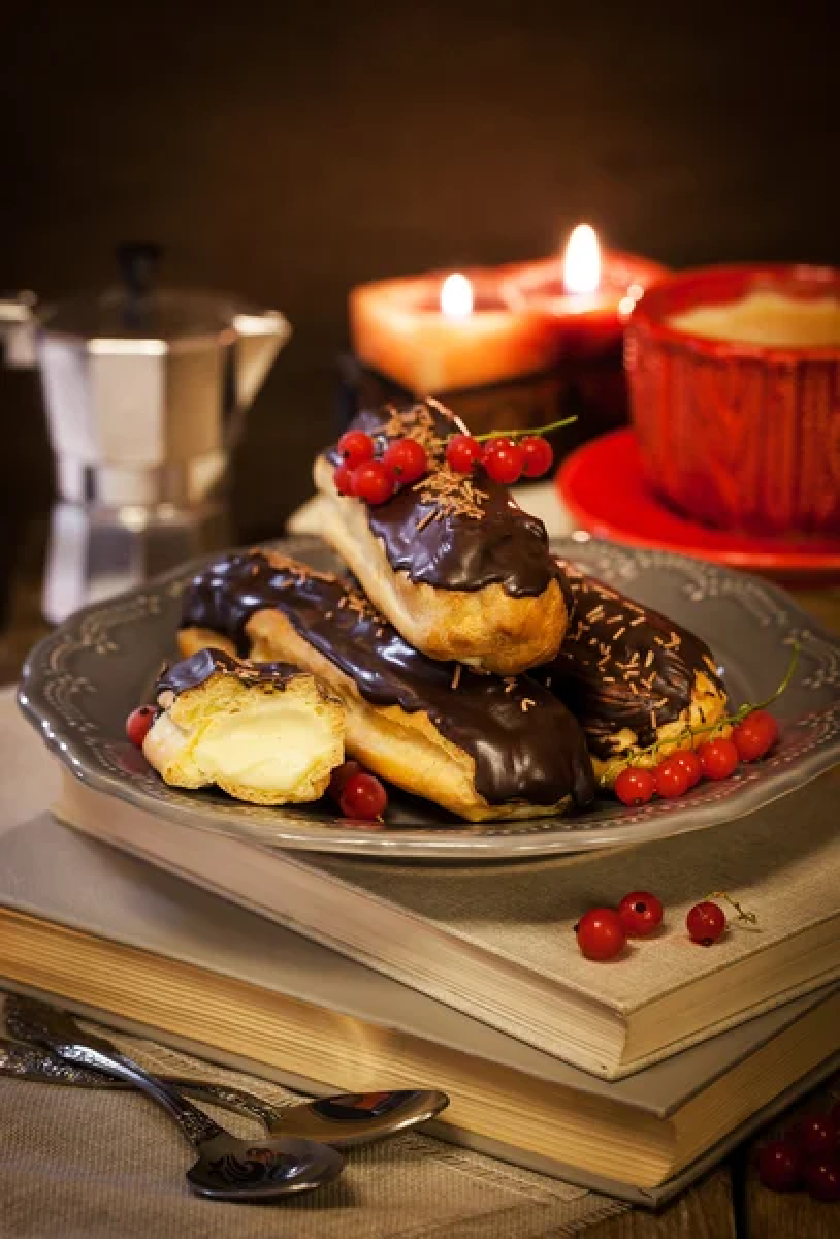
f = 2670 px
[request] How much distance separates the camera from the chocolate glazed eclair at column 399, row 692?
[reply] 69.8 cm
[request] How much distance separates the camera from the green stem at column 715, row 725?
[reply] 71.0 cm
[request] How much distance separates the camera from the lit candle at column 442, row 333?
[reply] 103.7 cm
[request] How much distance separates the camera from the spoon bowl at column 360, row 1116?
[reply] 64.9 cm
